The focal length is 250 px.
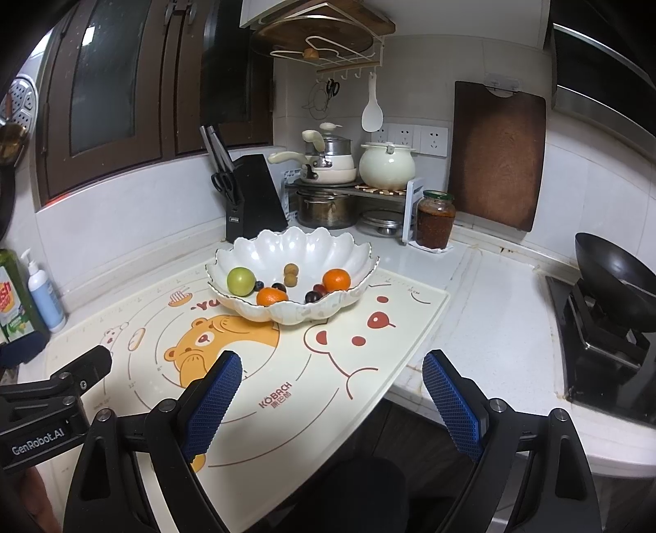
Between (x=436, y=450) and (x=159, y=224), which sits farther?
(x=159, y=224)

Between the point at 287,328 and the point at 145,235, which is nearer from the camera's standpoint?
the point at 287,328

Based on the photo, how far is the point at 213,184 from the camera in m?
0.570

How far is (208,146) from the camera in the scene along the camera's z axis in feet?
1.653

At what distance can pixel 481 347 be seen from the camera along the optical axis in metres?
0.321

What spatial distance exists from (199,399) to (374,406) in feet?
0.728

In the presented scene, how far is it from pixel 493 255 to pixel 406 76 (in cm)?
61.0

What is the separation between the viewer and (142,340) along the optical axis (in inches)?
12.37

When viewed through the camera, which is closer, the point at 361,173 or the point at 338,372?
the point at 338,372

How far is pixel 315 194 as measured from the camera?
70.7cm

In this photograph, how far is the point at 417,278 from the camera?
0.500m

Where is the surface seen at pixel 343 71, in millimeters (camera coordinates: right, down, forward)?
(36, -651, 581)

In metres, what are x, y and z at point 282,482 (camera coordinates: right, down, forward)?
(-0.044, 0.180, 0.171)

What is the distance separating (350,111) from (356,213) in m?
0.373

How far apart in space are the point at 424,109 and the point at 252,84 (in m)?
0.558

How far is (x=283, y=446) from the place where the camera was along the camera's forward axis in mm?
206

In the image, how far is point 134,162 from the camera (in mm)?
443

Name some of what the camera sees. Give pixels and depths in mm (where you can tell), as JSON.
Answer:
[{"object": "bear-print mat", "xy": [361, 361], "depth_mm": 309}, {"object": "sauce jar", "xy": [436, 219], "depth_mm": 582}, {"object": "stove", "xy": [568, 343]}, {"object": "green apple", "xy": [241, 281], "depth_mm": 392}, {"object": "knife block", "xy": [254, 197], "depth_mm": 602}, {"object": "white scalloped bowl", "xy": [295, 250], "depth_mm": 526}]
